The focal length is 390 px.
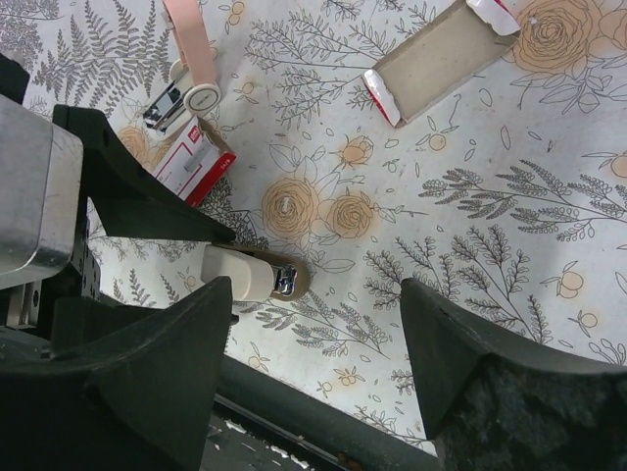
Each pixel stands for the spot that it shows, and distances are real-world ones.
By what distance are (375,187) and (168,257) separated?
0.523ft

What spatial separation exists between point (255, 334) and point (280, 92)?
159 millimetres

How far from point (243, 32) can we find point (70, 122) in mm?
151

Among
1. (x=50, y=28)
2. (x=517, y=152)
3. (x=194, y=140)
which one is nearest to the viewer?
(x=517, y=152)

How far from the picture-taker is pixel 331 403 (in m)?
0.233

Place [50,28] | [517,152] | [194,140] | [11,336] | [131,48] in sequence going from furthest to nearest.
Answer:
1. [50,28]
2. [131,48]
3. [194,140]
4. [517,152]
5. [11,336]

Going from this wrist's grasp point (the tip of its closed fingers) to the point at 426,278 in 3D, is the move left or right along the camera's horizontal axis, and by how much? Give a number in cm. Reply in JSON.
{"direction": "right", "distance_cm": 6.2}

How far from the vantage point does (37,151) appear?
96mm

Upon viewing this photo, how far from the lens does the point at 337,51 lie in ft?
0.777

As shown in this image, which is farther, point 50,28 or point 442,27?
point 50,28

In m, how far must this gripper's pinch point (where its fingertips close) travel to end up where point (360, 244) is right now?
0.086

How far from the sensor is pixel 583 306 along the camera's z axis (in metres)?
0.187

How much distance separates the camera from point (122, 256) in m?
0.297

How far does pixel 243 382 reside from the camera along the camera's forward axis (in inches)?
10.25

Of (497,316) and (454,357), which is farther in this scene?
(497,316)

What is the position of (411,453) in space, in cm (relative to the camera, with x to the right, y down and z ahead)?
(5.5, 12.3, 22.0)

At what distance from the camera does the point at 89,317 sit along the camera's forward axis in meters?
0.136

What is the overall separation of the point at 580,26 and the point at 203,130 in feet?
0.719

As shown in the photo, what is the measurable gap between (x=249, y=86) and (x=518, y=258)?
7.81 inches

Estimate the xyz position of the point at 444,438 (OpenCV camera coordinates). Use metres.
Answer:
(0.033, 0.051, 0.099)

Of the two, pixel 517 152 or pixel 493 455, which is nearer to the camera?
pixel 493 455

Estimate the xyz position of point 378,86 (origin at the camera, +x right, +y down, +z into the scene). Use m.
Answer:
(0.035, -0.086, 0.216)

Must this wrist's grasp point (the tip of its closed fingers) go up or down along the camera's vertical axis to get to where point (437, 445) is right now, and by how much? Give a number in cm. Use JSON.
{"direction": "down", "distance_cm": 3.8}

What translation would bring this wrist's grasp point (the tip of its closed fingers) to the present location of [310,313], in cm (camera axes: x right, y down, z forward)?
(-0.4, 2.7, 9.1)

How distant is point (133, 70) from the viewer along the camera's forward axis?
297 mm

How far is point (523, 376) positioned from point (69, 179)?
11.6 centimetres

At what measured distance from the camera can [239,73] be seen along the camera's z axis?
26.2cm
